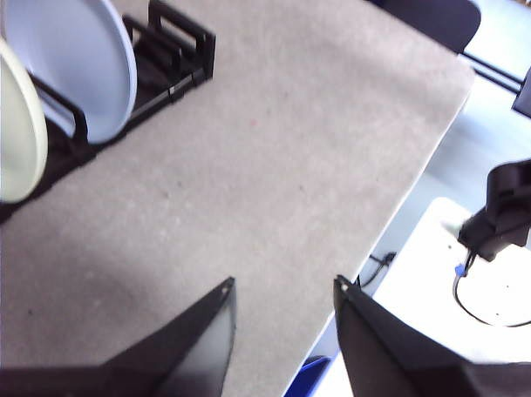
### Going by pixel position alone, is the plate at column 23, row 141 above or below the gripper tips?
The plate at column 23, row 141 appears above the gripper tips in the photo.

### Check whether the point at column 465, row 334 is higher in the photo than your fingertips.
No.

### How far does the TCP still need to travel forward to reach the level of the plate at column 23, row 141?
Looks like 11.3 inches.

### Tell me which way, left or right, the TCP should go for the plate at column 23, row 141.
Pretty sure it's left.

